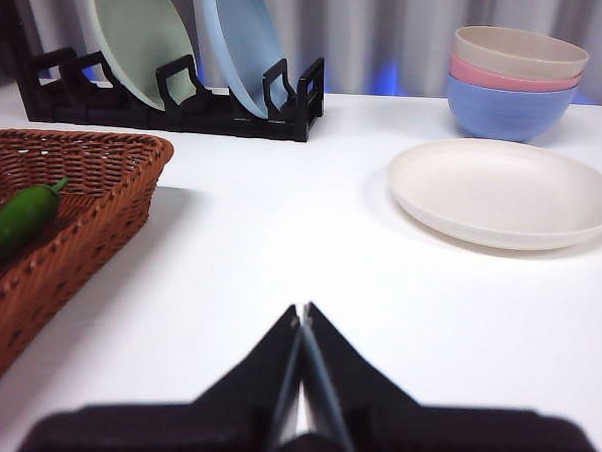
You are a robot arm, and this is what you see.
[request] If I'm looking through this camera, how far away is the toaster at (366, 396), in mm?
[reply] I'd need a view that shows the toaster, and this one doesn't.
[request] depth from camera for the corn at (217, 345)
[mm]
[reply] I can't spot any corn.
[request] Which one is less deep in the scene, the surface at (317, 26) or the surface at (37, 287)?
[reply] the surface at (37, 287)
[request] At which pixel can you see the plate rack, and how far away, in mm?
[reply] (174, 103), 607 mm
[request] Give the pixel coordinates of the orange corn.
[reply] The camera can't see the orange corn from here.
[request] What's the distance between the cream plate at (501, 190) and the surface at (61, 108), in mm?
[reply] roughly 578 mm
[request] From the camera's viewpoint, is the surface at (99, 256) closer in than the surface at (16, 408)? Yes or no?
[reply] no
